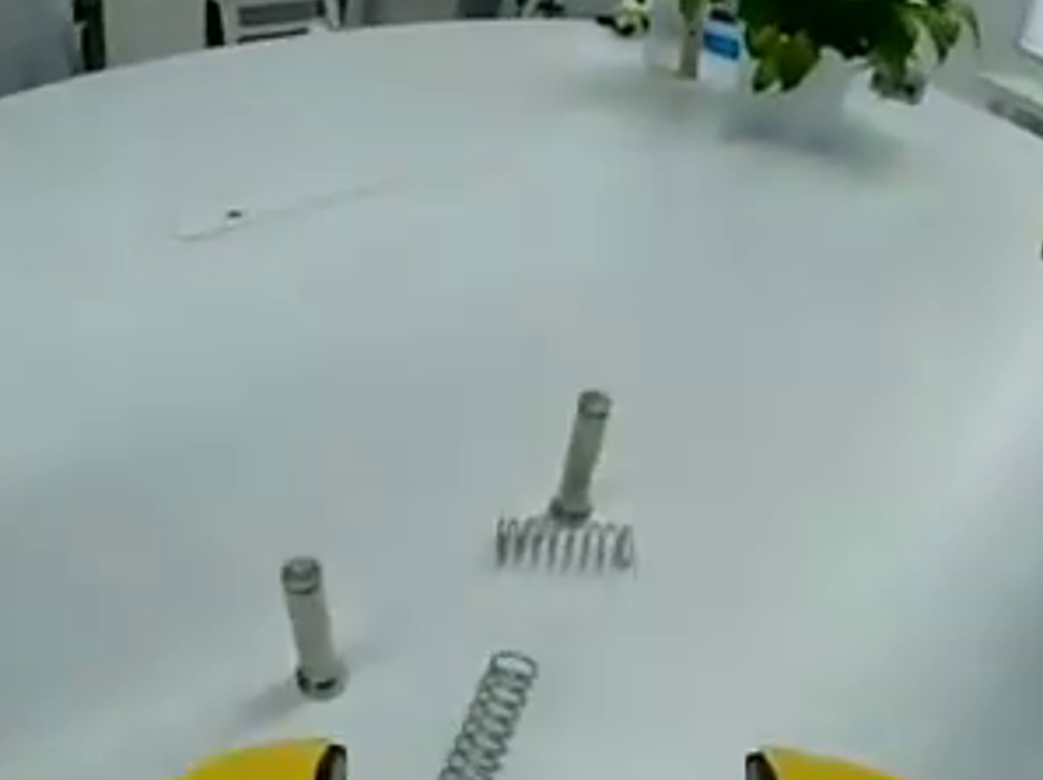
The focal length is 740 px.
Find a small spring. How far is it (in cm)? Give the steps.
Location: (533, 540)
Opposite edges: (495, 542), (635, 542)
Size in the image = 635 - 495 = 140 px
Real size ≈ 5.4 cm
Depth = focal length × real size / size in the image = 740 × 5.4 / 140 = 28.5 cm
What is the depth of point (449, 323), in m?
0.393
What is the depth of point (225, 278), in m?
0.404
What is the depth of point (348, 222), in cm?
47.8
